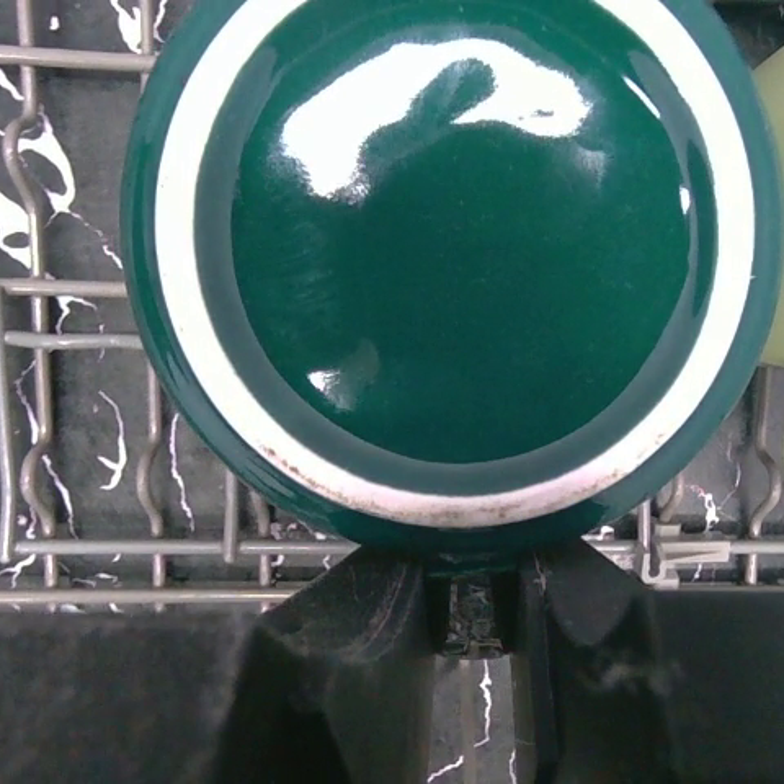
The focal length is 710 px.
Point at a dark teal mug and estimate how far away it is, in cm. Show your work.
Pixel: (451, 191)
Opposite edges: (128, 278), (778, 278)
Size in the image = 778 - 128 = 650 px
Real size ≈ 9.2 cm
Distance = focal length × real size / size in the image = 710 × 9.2 / 650 = 10.0 cm
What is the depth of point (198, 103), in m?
0.094
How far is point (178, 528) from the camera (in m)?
0.200
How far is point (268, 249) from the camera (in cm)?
10.0
